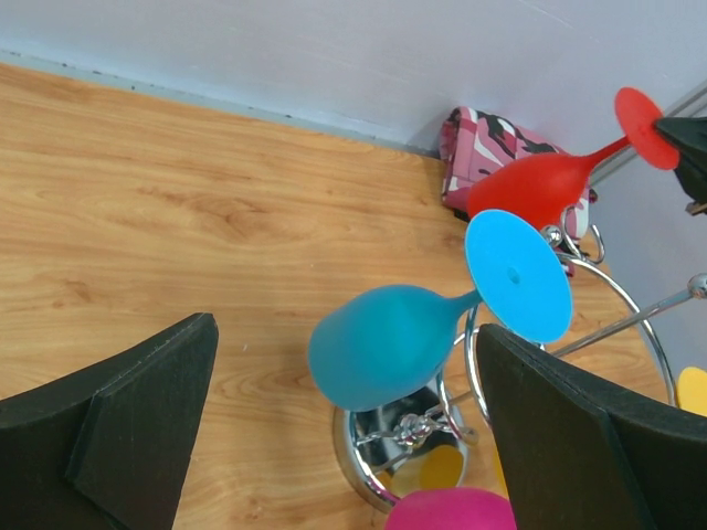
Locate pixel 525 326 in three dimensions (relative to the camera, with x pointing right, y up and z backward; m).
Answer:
(0.083, -0.030, -0.231)

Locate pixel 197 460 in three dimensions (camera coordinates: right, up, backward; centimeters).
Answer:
(-12.2, -15.3, -36.7)

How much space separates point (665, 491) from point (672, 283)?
0.905 meters

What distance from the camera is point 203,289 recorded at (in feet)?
1.447

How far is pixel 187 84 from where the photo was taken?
562 mm

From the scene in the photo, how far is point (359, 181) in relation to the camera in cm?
62.4

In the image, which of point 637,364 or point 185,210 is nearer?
point 185,210

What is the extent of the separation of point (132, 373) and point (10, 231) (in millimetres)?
374

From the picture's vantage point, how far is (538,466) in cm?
9.9

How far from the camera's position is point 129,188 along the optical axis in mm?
452

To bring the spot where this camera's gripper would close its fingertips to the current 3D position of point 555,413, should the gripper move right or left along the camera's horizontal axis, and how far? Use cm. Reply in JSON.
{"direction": "right", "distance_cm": 4.2}

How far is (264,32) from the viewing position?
0.526 metres

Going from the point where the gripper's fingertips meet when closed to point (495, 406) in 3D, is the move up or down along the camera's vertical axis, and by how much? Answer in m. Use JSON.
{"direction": "down", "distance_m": 0.018}

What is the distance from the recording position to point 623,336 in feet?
2.494

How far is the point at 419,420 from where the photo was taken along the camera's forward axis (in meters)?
0.446

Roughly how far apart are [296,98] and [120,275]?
335mm

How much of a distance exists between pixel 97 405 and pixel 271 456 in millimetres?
348

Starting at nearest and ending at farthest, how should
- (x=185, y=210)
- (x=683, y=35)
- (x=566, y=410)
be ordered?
(x=566, y=410), (x=185, y=210), (x=683, y=35)

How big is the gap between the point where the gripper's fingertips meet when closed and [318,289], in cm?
35.9

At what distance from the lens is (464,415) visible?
520 millimetres

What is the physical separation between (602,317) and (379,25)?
0.551 meters

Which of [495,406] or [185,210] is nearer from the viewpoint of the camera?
[495,406]

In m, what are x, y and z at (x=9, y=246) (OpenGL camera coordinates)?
(-0.276, 0.015, -0.373)

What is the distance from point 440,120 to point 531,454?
0.676m

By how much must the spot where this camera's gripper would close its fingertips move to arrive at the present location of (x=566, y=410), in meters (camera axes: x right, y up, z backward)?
(0.042, -0.007, 0.062)

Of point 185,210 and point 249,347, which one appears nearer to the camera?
point 249,347

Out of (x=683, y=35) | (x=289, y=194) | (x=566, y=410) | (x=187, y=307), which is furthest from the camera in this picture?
(x=683, y=35)
